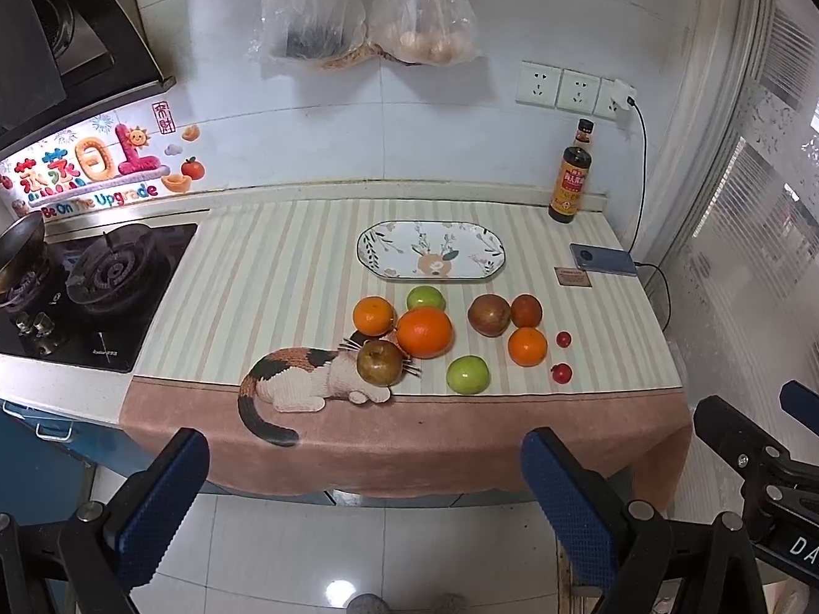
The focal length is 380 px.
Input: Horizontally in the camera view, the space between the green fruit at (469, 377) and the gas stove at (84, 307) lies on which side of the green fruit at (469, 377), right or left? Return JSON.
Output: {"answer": "left"}
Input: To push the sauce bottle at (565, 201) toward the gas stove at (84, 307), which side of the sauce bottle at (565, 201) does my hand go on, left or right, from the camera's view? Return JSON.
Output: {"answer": "right"}
